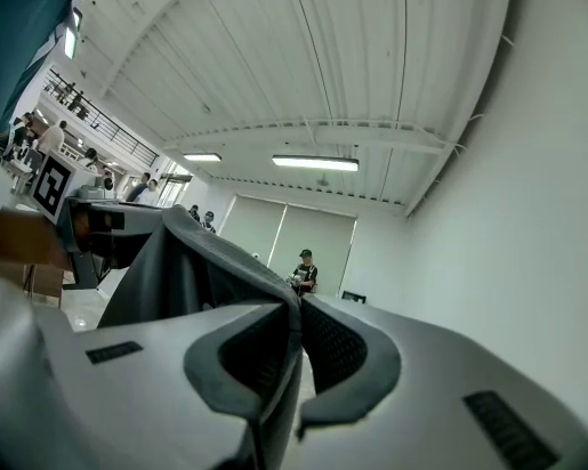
The surface at column 315, row 172 appears at a camera distance of 2.88 meters.
From the look of it, the surface at column 331, row 128 is 1.70 meters from the camera.
The distance between the lens and the surface at column 255, row 118 is 1.95 meters.
When the surface at column 376, row 175 and the surface at column 309, row 219 are compared by distance to the camera, the closer is the surface at column 376, row 175.
Along the camera's viewing axis, the surface at column 202, row 120 is 2.22 meters out.
The distance from the surface at column 304, row 210 to the surface at column 376, row 175 is 1.87 meters.
